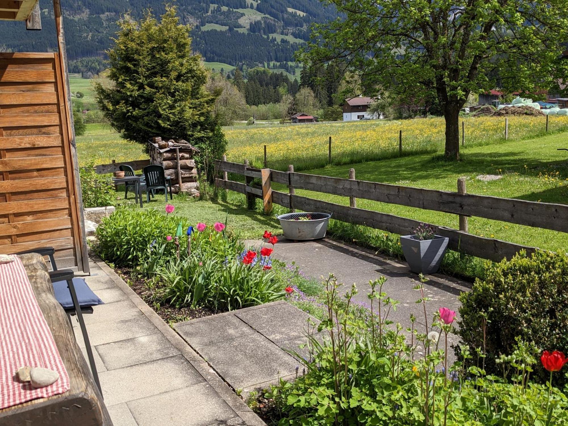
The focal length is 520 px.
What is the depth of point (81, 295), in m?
3.436
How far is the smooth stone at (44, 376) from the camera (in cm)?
135.2
